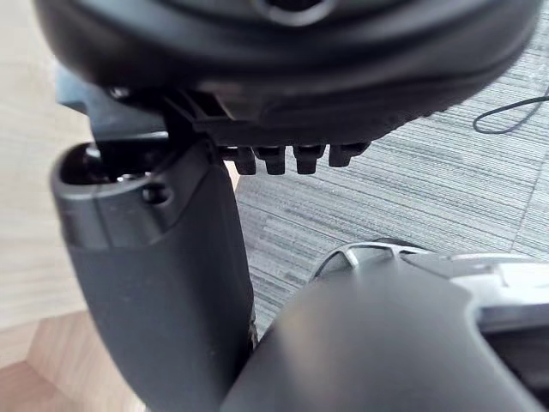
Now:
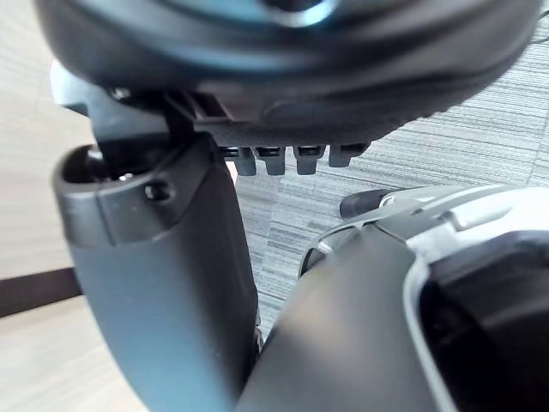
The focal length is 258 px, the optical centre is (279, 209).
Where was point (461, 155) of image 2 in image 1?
[438, 233]
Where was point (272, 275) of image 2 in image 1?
hidden
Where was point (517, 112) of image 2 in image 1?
[496, 199]
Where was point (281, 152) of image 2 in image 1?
on the gripper
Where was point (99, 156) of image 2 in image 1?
on the gripper
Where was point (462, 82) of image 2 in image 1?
on the gripper
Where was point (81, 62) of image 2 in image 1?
on the gripper
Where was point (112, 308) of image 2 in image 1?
moved
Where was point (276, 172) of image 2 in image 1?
on the gripper
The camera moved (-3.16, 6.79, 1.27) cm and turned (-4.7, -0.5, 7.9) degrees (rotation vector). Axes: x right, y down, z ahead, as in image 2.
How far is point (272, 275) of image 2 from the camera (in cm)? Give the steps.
Match in image 1: hidden, so can't triangulate
Estimated depth ≈ 63.2 cm
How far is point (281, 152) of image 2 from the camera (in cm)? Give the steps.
Match in image 1: it moves with the camera, so can't triangulate
Estimated depth ≈ 10.6 cm
